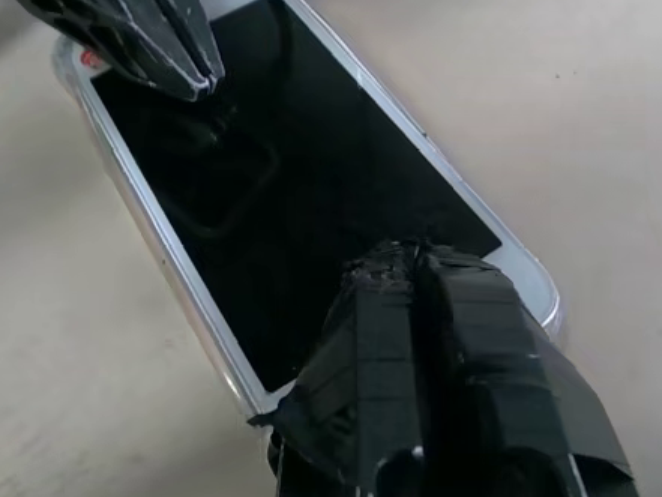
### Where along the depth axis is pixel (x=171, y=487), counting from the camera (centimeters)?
Around 10.6 centimeters.

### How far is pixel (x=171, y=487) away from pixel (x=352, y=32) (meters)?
~0.106 meters

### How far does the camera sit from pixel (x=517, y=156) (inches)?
Close to 5.0 inches.

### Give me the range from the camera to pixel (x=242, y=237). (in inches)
Estimated at 4.7 inches.

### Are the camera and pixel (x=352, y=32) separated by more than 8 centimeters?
Yep

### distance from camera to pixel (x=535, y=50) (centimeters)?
13.9 centimeters.

